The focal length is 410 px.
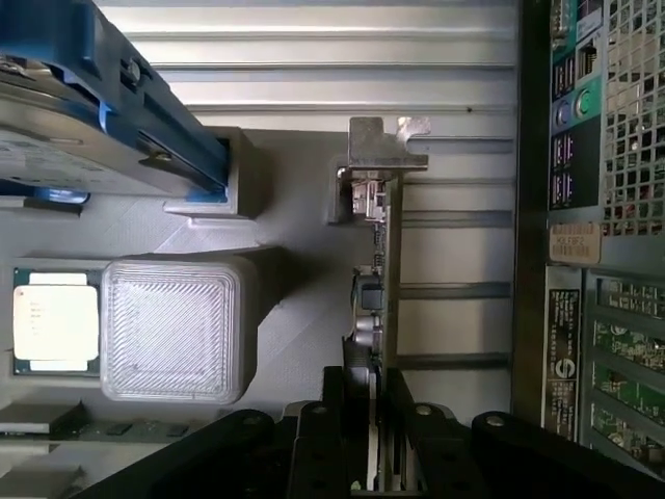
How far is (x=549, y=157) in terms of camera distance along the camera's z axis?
0.678 feet

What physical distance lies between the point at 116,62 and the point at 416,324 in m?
0.184

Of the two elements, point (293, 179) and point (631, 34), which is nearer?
point (631, 34)

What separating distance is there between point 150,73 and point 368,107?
5.27 inches

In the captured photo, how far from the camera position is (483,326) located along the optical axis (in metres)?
0.227

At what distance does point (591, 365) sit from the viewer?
8.22 inches

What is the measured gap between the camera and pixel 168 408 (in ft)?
0.729

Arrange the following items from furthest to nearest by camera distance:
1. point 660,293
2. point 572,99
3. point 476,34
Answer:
1. point 476,34
2. point 572,99
3. point 660,293

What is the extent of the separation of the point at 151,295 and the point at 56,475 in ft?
0.676

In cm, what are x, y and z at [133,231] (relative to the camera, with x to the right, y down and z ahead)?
(-10.8, -1.3, 22.3)

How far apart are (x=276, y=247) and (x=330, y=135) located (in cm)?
6.8

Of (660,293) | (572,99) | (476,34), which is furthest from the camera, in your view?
(476,34)

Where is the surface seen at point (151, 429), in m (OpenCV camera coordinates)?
(-0.098, 0.095, 0.219)

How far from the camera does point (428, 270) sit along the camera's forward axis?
0.226 metres

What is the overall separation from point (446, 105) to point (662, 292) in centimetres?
13.5

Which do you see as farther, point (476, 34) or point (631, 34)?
point (476, 34)

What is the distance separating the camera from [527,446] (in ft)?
0.291

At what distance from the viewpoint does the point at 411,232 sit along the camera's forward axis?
22.6cm

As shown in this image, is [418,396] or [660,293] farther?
[418,396]

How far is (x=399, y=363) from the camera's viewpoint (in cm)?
22.7

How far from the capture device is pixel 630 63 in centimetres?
15.4

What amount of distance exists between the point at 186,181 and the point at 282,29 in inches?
4.40

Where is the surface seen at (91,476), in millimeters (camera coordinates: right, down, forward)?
(-131, 122, 221)
